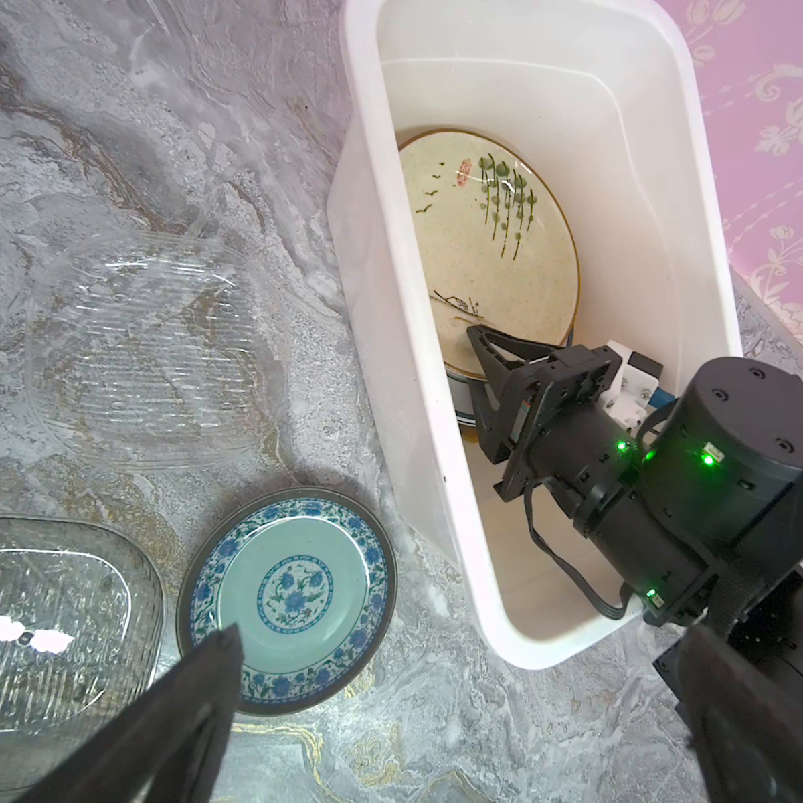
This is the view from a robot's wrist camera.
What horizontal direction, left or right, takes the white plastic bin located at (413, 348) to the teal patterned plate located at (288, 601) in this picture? left
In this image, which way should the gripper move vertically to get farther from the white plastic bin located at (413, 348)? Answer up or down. down
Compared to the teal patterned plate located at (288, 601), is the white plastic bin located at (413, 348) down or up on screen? up
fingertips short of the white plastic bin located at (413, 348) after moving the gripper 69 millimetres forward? Yes.
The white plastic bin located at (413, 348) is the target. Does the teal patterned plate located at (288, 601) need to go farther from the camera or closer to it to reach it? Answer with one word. closer
